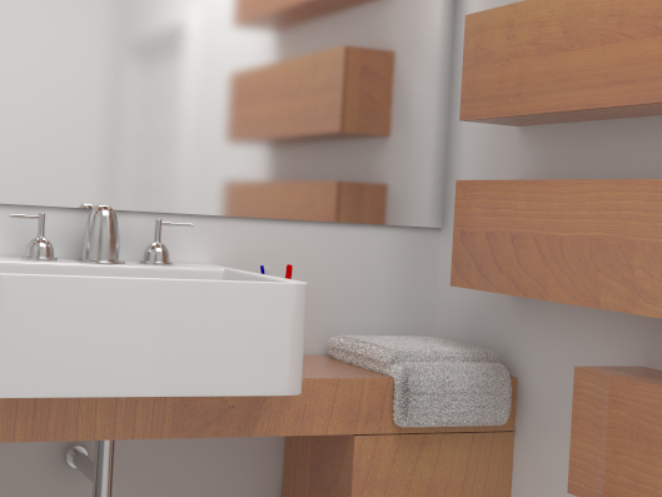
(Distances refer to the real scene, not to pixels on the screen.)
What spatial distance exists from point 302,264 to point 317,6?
0.64 m

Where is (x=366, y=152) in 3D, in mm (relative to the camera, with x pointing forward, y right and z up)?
(2826, 88, 244)

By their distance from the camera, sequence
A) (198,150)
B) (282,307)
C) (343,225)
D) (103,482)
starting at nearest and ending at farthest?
(282,307) → (103,482) → (198,150) → (343,225)

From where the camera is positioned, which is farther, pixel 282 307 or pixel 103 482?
pixel 103 482

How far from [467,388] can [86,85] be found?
110 cm

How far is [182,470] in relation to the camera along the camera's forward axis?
265cm

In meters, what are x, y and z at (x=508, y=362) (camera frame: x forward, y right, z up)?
(2.67, 0.41, -0.27)

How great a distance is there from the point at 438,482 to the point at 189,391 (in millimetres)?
744

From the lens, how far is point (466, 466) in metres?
2.59

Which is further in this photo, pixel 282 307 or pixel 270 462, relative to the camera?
pixel 270 462

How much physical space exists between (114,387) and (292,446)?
2.68 ft

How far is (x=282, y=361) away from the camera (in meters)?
2.15

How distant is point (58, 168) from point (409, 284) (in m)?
0.97

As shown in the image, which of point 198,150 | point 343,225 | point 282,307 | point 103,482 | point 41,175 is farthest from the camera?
point 343,225

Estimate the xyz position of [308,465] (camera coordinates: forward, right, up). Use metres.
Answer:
(2.65, -0.06, -0.51)

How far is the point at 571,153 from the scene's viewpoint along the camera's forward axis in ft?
8.18

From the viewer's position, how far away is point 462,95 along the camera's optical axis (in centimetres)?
258

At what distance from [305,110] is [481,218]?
0.53m

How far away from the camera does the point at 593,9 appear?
2.19 metres

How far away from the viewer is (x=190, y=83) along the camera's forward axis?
102 inches

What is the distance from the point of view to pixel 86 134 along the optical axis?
2.49 m

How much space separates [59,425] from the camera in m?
2.15

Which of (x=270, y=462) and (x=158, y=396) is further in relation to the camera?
(x=270, y=462)
